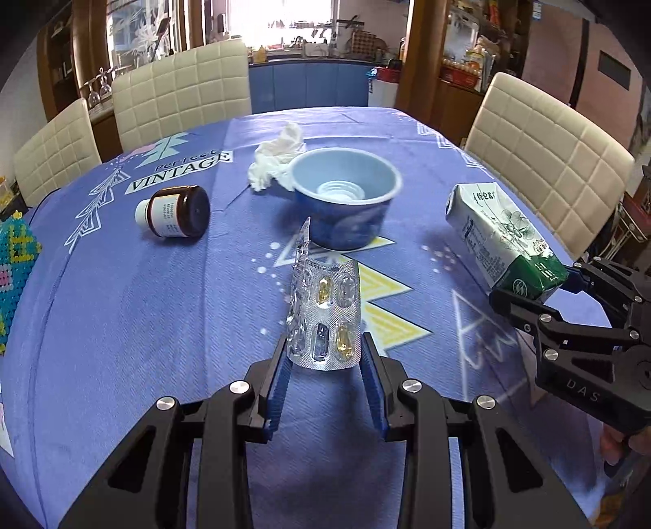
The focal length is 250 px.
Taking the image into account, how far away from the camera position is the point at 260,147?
0.241 metres

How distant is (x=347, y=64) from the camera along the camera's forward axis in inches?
81.66

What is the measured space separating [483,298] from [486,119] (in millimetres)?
518

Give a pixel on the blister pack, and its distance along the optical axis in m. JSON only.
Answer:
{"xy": [325, 313], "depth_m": 0.131}

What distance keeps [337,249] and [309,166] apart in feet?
0.240

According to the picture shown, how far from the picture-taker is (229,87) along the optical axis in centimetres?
46.6

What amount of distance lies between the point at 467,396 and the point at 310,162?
20.7 centimetres

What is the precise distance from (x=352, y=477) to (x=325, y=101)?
10.338 ft

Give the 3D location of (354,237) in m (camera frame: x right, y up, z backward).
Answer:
(0.020, 0.028, -0.178)

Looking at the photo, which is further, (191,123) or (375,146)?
(191,123)

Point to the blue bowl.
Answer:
(346, 195)

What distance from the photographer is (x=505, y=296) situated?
126 millimetres

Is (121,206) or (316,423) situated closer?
(316,423)

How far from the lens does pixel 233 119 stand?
0.402m

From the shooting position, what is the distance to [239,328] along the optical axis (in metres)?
0.148

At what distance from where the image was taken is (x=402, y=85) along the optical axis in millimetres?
1394

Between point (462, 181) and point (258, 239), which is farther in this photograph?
point (462, 181)

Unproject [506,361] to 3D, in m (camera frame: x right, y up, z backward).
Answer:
(0.128, -0.060, -0.135)

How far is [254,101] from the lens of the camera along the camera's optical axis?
2208 mm
